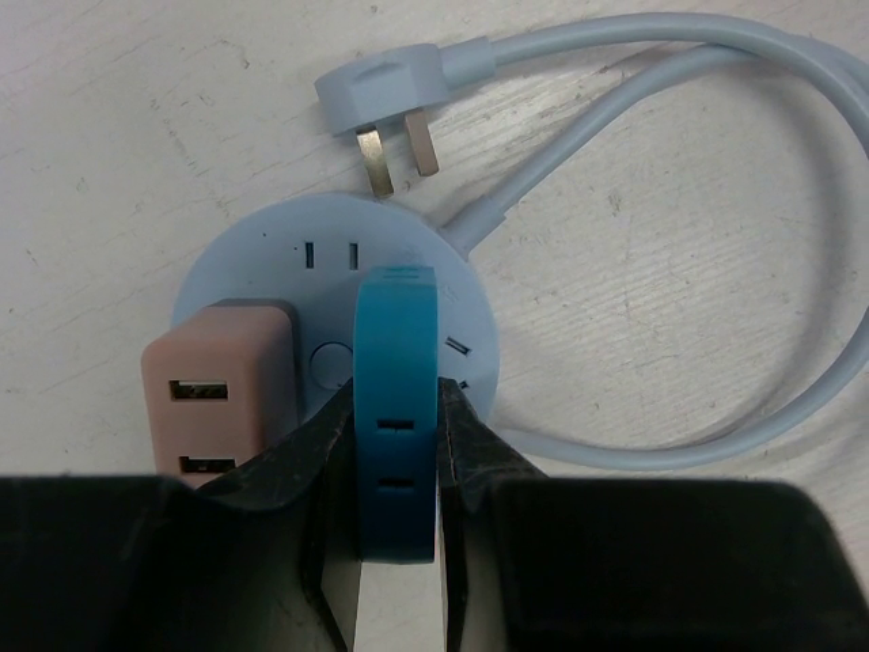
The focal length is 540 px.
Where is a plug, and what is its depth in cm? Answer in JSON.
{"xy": [219, 376], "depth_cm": 11.7}
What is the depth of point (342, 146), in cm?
17.3
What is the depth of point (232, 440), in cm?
12.1
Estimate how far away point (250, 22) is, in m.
0.163
